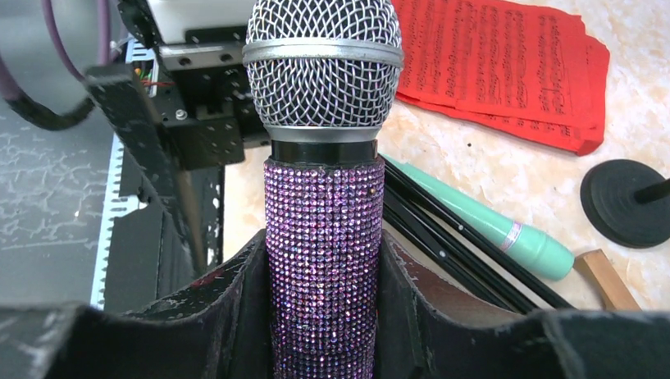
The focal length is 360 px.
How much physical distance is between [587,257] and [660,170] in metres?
0.18

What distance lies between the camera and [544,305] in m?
0.37

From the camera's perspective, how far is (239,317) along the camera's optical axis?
0.08m

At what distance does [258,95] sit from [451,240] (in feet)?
0.90

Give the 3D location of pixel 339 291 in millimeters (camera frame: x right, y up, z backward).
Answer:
(1, -33, -114)

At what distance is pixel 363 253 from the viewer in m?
0.12

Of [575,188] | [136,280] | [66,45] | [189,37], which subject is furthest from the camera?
[66,45]

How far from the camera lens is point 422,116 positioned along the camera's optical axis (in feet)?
1.50

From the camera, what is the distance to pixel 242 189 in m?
0.41

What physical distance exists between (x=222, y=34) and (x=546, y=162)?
0.42m

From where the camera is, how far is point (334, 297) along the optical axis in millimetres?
114

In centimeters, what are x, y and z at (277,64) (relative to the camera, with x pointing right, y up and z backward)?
(-1.7, 3.7, -10.4)

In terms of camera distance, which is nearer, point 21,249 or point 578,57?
point 21,249

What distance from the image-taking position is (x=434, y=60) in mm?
484

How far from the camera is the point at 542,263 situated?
347mm

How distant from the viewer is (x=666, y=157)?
450mm

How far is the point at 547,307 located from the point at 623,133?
0.27 metres

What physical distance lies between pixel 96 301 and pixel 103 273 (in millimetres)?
28

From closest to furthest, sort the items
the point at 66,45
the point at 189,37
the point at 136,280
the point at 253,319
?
the point at 253,319 → the point at 189,37 → the point at 136,280 → the point at 66,45

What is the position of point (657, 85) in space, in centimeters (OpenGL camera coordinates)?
(45.0, 14.5, -48.8)

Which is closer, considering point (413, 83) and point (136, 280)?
point (136, 280)

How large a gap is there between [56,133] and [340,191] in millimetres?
462

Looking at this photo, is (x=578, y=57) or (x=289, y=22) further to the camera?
(x=578, y=57)
